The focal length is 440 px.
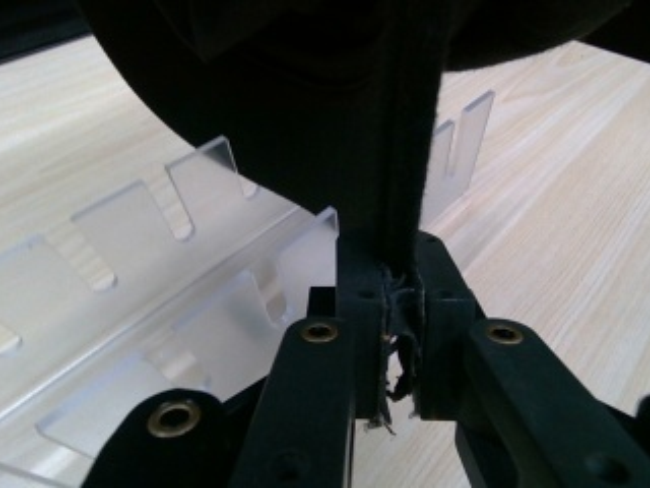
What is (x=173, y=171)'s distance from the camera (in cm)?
17.6

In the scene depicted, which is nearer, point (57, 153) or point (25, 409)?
point (25, 409)

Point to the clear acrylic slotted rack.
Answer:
[153, 275]

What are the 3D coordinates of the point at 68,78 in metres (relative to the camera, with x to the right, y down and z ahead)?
(-0.210, -0.136, 0.369)

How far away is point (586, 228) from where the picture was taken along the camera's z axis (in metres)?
0.242

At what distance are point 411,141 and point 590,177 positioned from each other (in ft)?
0.827

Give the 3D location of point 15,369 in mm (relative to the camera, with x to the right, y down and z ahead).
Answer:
(-119, 48, 174)

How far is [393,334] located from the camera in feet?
0.281

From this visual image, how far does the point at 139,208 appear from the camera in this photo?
17.4 centimetres

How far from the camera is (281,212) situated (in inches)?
9.27

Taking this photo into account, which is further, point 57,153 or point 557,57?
point 557,57

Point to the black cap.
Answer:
(326, 112)

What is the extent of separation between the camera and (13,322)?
0.161 metres

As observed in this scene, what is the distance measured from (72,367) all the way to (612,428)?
201mm

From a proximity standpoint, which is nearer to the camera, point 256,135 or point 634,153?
point 256,135

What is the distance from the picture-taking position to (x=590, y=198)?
0.260 m

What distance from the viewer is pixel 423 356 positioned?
0.080 m

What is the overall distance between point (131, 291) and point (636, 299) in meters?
0.238
